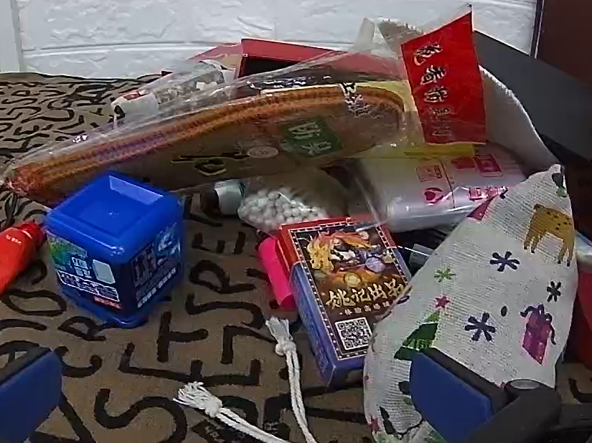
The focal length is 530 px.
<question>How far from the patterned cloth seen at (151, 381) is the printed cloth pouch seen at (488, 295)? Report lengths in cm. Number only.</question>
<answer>14.2</answer>
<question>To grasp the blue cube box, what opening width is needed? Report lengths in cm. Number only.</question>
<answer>7.3</answer>
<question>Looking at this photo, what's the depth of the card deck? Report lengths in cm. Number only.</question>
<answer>24.1</answer>
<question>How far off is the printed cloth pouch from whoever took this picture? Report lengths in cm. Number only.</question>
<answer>17.5</answer>
